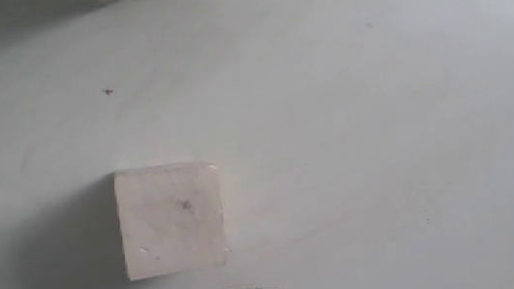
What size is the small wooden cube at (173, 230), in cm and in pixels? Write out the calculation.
Physical size ≈ 4.0 cm
Edge pixels: (164, 166), (179, 270)
Size in the image = sqrt((179 - 164)^2 + (270 - 166)^2) = 105 px
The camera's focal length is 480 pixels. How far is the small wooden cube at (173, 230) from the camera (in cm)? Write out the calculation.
Depth = focal length * physical size / size in the image = 480 * 4.0 / 105 = 18.3 cm
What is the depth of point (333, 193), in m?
0.242
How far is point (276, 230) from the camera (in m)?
0.235
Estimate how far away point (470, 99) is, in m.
0.258
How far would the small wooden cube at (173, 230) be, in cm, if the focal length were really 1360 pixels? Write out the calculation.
Depth = focal length * physical size / size in the image = 1360 * 4.0 / 105 = 51.8 cm
